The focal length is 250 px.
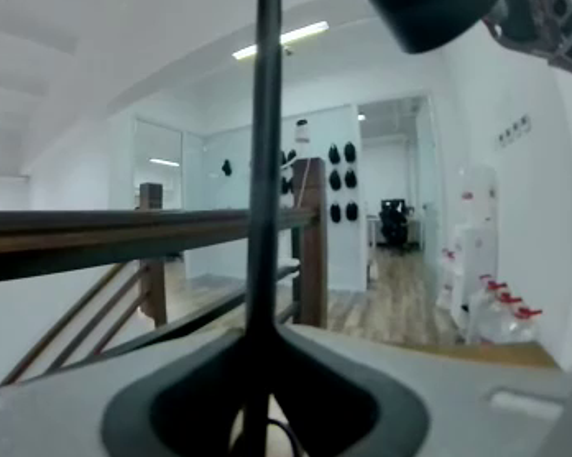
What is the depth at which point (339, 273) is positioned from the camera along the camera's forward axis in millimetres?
3650

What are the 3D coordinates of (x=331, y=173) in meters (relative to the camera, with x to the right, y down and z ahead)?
(0.657, -0.781, 3.517)

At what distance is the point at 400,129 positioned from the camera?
4.484 meters

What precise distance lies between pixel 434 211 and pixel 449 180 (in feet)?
2.369

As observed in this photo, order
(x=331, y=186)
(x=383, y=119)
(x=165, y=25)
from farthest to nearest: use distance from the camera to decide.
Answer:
(x=383, y=119) > (x=331, y=186) > (x=165, y=25)

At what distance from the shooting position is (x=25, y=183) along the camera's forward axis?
3.685m

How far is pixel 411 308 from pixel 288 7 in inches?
123.69

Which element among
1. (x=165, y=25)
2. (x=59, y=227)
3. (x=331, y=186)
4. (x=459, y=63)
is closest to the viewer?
(x=59, y=227)

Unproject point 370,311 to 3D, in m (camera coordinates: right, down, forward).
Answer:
(0.992, 0.966, 2.836)

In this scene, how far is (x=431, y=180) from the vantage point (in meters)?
3.500

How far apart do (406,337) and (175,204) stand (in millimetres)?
3606

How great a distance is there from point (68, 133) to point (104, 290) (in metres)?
3.139

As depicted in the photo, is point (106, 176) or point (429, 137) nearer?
point (106, 176)

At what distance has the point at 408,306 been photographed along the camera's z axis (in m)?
2.859

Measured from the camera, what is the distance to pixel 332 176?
11.528 feet

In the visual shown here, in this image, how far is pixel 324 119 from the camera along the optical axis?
3436mm

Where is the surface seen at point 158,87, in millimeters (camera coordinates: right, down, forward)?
(-1226, -1387, 2009)

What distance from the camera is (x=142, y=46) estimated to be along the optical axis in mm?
1821

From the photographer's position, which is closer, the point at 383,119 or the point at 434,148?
the point at 434,148

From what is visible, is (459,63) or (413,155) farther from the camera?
(413,155)

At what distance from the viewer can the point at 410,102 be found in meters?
3.423

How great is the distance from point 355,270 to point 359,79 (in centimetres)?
267.9

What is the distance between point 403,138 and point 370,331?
13.231 feet
